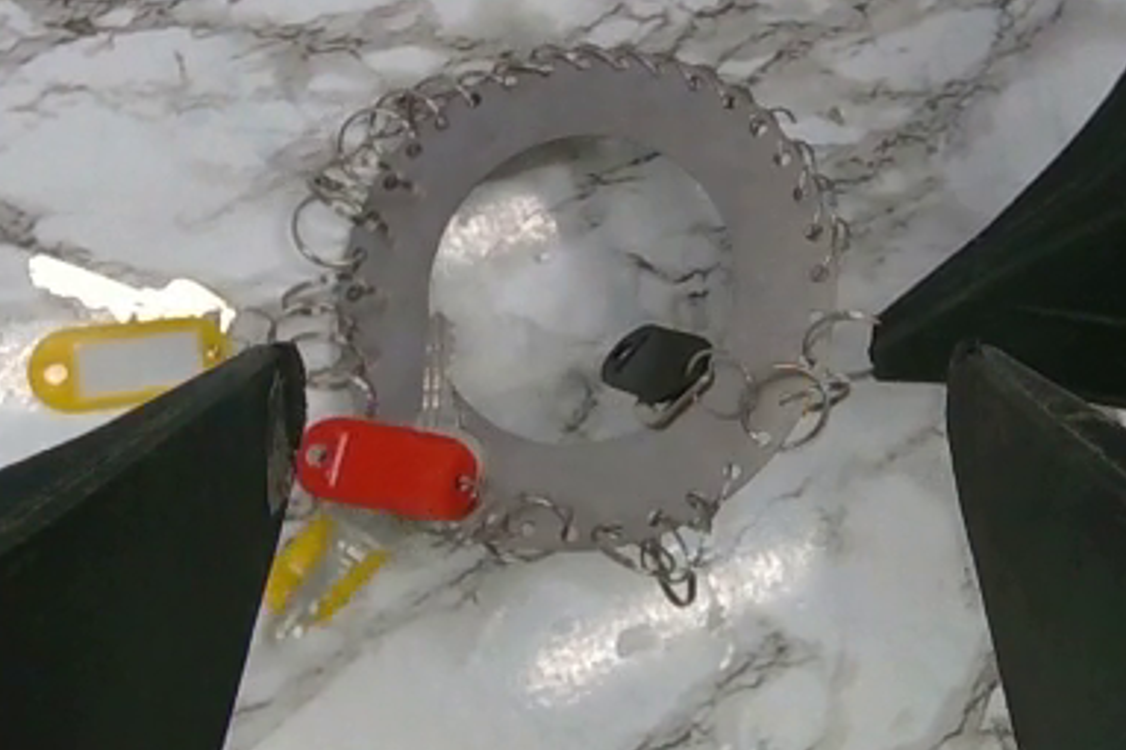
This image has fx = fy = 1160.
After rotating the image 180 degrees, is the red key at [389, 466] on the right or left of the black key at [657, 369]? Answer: right
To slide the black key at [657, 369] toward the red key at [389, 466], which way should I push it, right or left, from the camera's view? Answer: left
